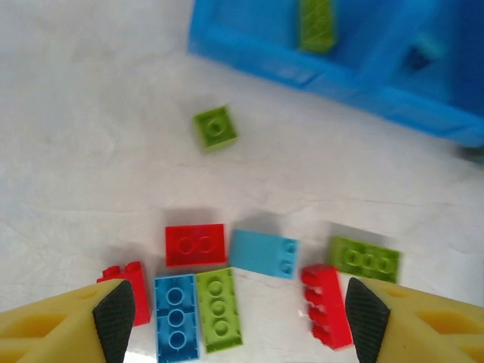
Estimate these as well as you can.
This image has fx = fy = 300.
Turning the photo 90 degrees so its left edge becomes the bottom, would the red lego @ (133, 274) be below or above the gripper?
Below

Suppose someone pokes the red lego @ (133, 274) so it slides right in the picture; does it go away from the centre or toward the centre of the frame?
Toward the centre

